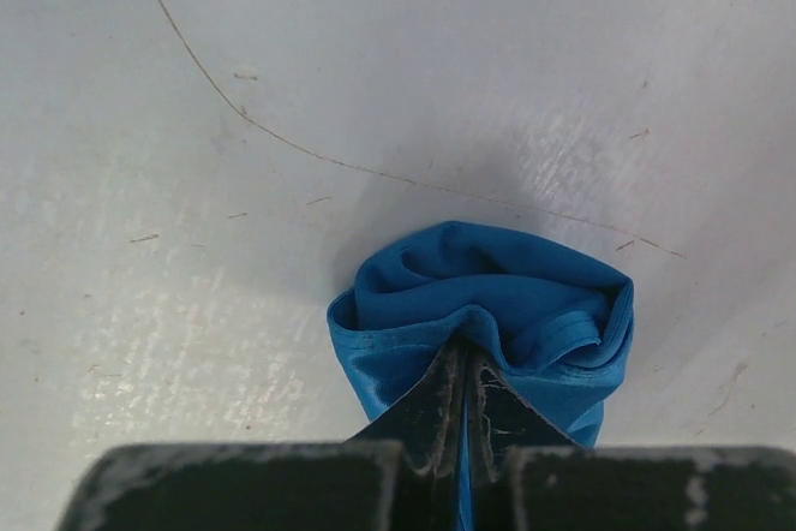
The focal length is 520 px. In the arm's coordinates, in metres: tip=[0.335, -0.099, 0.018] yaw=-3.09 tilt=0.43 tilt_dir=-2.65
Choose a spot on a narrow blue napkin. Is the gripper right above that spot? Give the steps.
Narrow blue napkin: pixel (489, 282)
Going straight down, the gripper lands at: (455, 331)
Offset right in the picture ≈ 0.005 m
Offset up in the picture ≈ 0.026 m
Picture right, in the arm's axes = (cos(yaw), sin(yaw)) = (cos(-3.09), sin(-3.09)) = (-0.999, -0.052)
Picture up, in the arm's axes = (-sin(yaw), cos(yaw)) = (0.052, -0.999)
Move = offset right * picture right + offset up * picture up = 0.005 * (-0.999, -0.052) + 0.026 * (0.052, -0.999) = (-0.004, -0.026) m
Target = tip + move = (0.335, -0.099) + (-0.004, -0.026) = (0.331, -0.125) m
Length of the move = sqrt((-0.004)^2 + (-0.026)^2) = 0.026 m
Lined up (within 0.02 m)? 0.026 >= 0.02, so no
